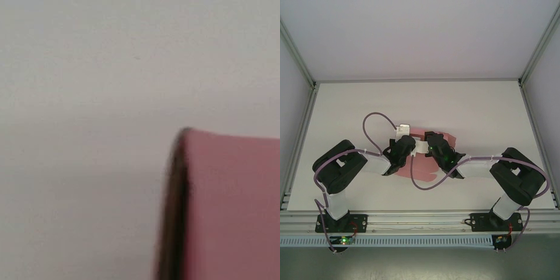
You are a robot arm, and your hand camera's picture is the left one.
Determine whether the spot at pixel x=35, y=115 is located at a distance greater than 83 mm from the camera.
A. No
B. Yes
B
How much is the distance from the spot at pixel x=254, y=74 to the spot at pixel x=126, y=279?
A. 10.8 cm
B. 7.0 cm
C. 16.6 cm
A
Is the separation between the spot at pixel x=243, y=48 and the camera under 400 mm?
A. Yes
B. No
A
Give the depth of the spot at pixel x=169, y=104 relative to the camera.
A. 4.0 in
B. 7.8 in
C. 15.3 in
B
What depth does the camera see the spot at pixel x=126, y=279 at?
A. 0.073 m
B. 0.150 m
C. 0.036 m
B
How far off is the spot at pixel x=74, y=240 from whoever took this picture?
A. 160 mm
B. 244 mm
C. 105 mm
A
